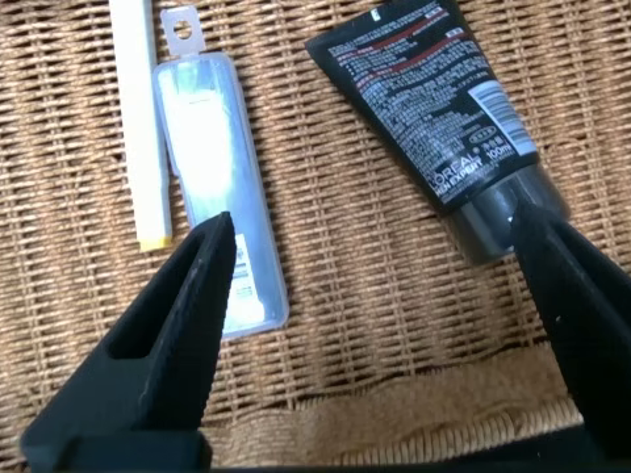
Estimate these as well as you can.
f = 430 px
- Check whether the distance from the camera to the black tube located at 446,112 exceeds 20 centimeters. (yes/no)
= No
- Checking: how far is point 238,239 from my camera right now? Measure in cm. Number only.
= 19.4
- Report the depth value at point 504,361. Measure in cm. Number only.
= 19.8
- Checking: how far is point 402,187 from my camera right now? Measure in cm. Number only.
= 20.6
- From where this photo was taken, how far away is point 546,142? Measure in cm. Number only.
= 20.7
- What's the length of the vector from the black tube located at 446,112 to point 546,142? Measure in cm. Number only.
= 7.2
